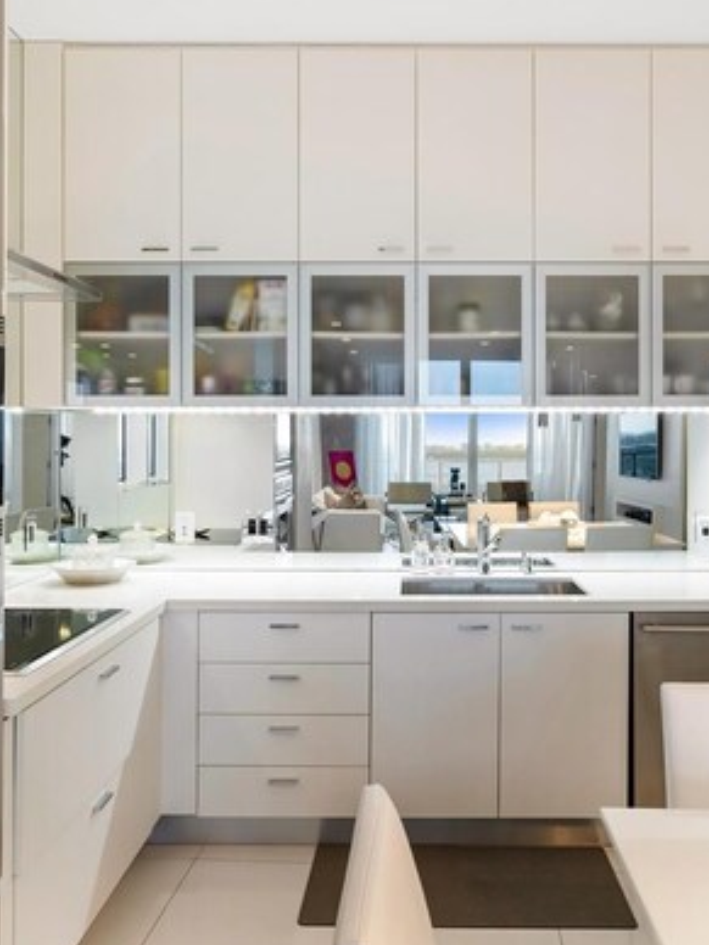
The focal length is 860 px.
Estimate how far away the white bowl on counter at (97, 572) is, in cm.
291.4
